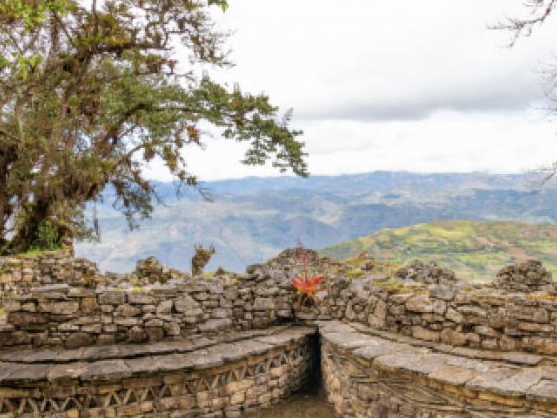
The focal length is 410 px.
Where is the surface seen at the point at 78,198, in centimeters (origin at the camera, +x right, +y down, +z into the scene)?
(-865, -42, 1895)

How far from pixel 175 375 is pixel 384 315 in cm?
380

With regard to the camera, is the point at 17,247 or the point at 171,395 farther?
the point at 17,247

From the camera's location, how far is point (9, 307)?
762 centimetres

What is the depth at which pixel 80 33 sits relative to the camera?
16219mm

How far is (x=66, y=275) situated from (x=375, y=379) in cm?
1235

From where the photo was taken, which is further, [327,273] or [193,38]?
[193,38]

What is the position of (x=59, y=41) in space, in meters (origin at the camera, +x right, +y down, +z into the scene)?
(-8.95, -6.90, 18.22)

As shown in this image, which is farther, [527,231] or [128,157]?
[527,231]

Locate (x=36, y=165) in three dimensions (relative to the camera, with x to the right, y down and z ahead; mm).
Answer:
(-9945, -1768, 18202)

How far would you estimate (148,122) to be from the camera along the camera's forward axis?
16988mm

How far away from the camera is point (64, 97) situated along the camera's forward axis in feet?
56.2

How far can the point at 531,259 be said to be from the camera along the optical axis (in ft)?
41.7

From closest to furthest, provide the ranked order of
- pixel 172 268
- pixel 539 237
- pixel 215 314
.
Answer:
pixel 215 314
pixel 172 268
pixel 539 237

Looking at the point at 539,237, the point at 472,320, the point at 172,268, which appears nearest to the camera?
the point at 472,320

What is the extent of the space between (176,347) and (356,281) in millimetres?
3668

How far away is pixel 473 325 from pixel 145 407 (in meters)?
5.46

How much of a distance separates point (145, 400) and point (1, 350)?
283 centimetres

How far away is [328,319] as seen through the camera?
8.70 meters

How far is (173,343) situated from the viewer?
303 inches

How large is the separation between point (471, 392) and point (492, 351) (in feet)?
3.78

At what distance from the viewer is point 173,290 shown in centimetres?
810

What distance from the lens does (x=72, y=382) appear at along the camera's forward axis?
21.2 feet
